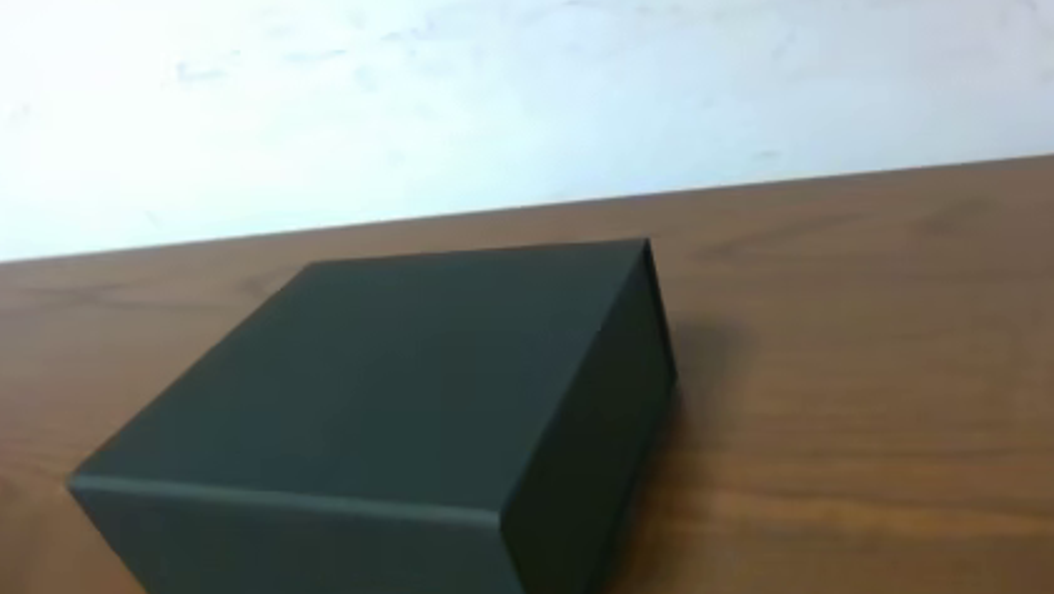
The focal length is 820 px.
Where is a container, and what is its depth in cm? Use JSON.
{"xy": [401, 432], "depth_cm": 29.8}
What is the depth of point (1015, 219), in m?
0.480
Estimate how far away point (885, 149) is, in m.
0.583
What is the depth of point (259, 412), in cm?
33.2
